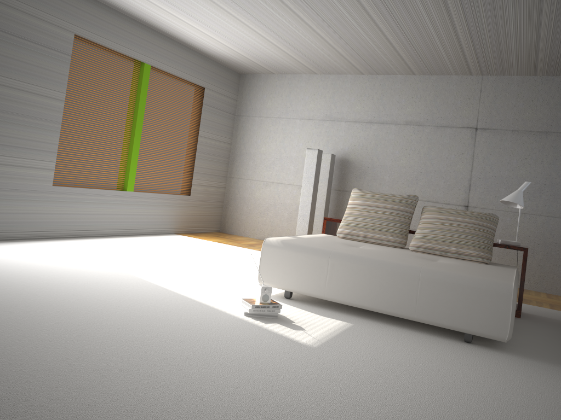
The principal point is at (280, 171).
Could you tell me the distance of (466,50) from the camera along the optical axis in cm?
647

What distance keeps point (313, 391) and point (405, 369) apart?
2.56ft

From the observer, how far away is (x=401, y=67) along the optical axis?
7.67 m

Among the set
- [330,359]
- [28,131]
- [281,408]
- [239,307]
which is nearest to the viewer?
[281,408]

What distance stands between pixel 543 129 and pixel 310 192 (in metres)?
3.55

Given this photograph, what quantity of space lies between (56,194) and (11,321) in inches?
136

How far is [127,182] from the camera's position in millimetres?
7164

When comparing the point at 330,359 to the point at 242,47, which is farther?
the point at 242,47

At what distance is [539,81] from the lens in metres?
7.17

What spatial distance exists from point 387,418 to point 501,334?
1.72 metres

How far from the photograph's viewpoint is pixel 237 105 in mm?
9532

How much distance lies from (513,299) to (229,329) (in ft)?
6.80

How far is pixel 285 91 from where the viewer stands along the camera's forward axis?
357 inches

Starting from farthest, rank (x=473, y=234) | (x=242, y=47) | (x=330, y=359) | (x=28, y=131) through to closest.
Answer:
1. (x=242, y=47)
2. (x=28, y=131)
3. (x=473, y=234)
4. (x=330, y=359)

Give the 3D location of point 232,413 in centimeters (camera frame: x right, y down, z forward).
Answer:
(-21, 105, 210)

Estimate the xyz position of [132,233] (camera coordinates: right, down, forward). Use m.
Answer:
(-2.25, 0.95, 7.34)

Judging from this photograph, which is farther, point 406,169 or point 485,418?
point 406,169

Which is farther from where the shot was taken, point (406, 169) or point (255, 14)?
point (406, 169)

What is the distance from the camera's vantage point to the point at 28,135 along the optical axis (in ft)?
18.6

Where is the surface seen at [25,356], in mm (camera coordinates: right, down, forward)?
(-1272, 927, 2415)

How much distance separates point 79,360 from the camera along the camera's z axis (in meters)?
2.46

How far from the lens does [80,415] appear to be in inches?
75.8

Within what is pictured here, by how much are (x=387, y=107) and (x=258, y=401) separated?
6.58 metres
